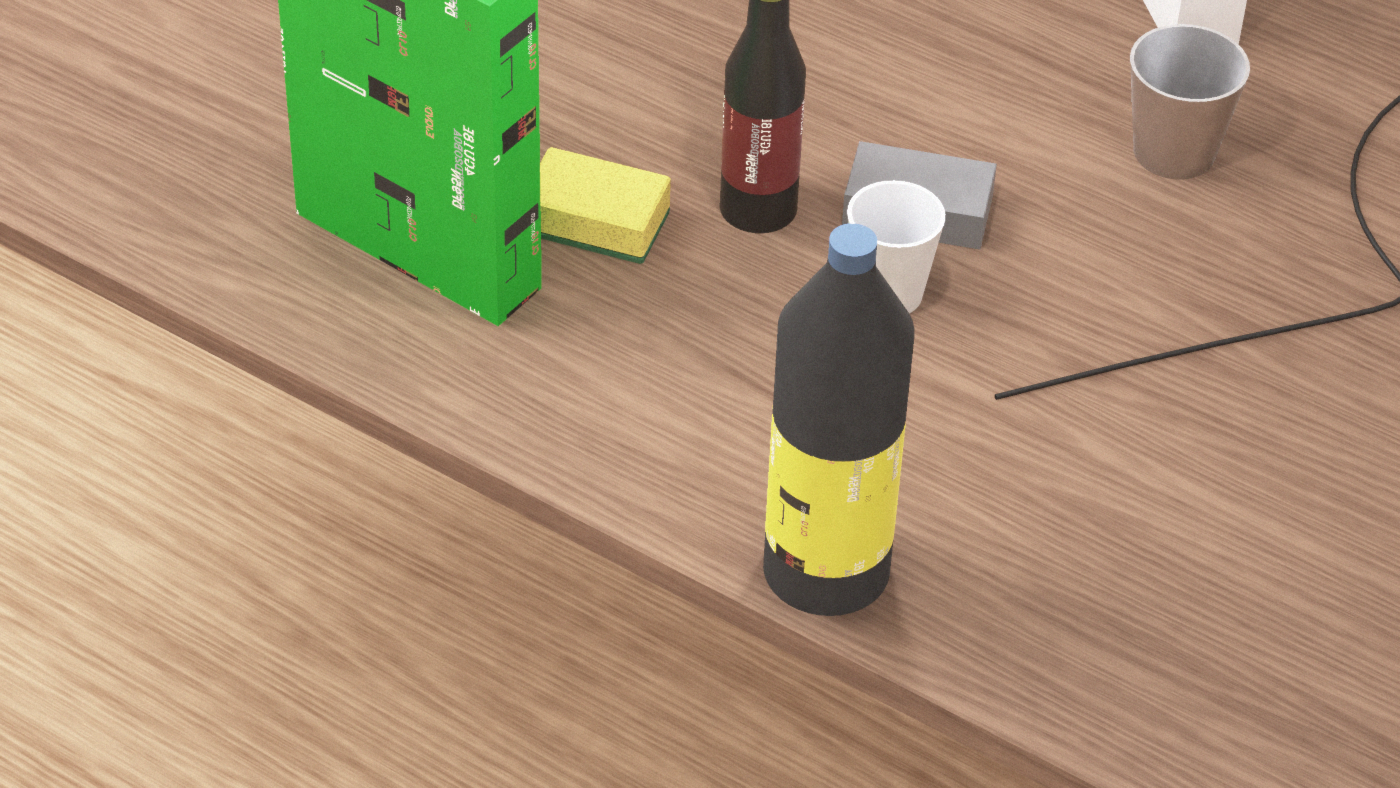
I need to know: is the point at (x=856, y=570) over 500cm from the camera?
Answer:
No.
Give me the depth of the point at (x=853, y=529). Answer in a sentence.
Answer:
The depth is 215cm.
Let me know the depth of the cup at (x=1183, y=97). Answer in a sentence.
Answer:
It's roughly 256cm from the lens.
